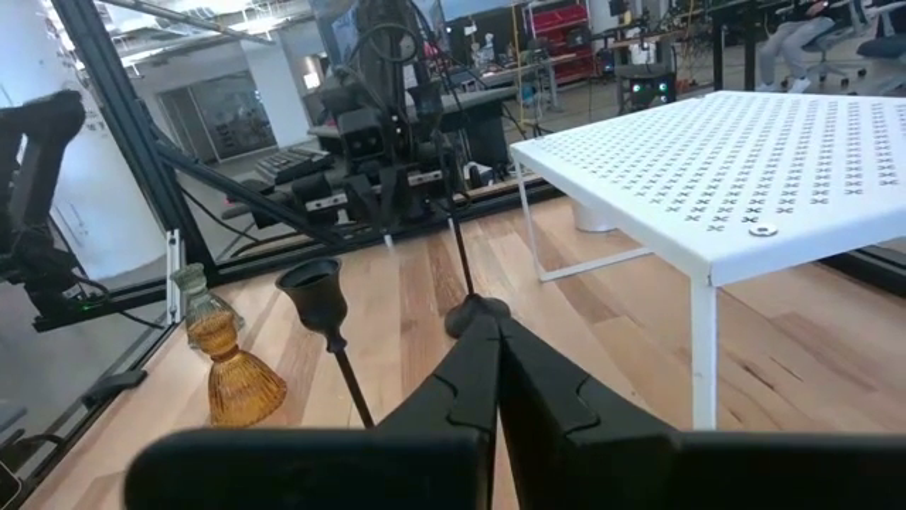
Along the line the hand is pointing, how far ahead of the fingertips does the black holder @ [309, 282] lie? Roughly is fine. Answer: Around 0.10 m
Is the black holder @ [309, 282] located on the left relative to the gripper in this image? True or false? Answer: True
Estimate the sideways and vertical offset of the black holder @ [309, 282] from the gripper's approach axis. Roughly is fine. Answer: 0.08 m to the left; 0.03 m down
